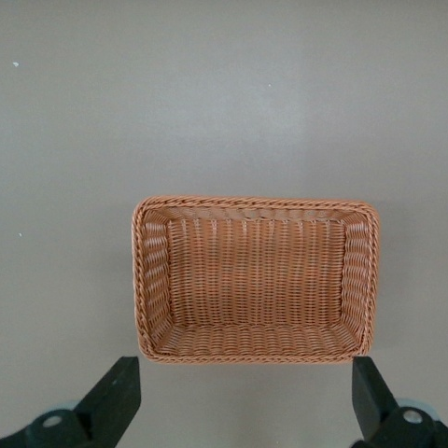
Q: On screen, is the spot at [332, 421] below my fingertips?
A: Yes.
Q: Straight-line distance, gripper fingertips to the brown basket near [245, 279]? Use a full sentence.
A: Measured at the fingertips, my distance to the brown basket is 0.403 metres.
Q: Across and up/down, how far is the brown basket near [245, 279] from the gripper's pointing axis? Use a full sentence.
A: The gripper should go 0.029 metres to the left and 0.053 metres down.
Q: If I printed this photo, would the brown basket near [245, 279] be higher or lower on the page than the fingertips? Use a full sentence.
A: The brown basket near [245, 279] is higher in the photo.
